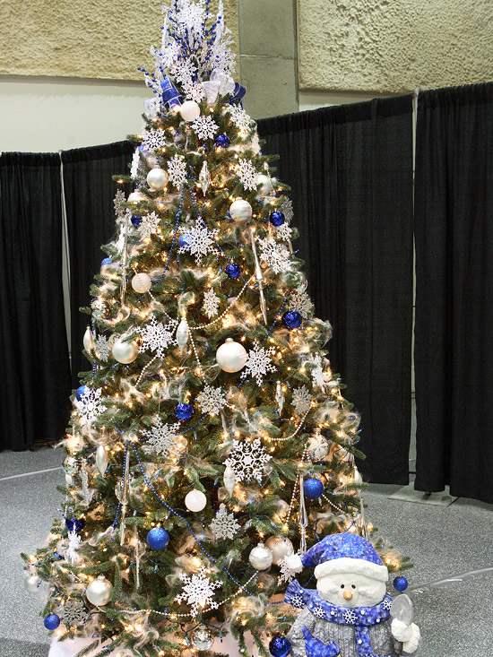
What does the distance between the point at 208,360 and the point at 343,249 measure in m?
1.96

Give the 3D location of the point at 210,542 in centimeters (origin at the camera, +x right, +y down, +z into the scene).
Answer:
(-9, 54, 180)

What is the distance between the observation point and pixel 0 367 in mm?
4641

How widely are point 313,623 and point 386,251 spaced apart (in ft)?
6.99

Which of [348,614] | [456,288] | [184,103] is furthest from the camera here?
[456,288]

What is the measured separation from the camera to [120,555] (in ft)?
5.99

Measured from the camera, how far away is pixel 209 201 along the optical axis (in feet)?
6.13

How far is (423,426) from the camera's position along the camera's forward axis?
335 centimetres

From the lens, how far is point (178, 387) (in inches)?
70.2

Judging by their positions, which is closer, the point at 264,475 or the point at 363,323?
the point at 264,475

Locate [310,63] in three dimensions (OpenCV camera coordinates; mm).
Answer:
(449, -1860, 5039)

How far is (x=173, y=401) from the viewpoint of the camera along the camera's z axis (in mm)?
1839

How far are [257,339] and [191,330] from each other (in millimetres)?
170

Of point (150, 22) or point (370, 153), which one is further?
point (150, 22)

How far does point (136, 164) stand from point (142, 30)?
319 cm

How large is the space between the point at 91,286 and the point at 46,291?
110 inches

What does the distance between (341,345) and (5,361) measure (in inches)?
88.2

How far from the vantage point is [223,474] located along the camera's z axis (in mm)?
1765

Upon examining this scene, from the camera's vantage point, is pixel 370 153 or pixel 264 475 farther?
pixel 370 153

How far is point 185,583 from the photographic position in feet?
5.79

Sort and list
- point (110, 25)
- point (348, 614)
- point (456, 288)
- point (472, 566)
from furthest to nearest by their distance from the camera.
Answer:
point (110, 25) > point (456, 288) > point (472, 566) > point (348, 614)

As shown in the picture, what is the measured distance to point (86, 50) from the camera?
4.67 meters

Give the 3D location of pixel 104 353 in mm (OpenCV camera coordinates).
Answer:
(-383, 68, 1936)
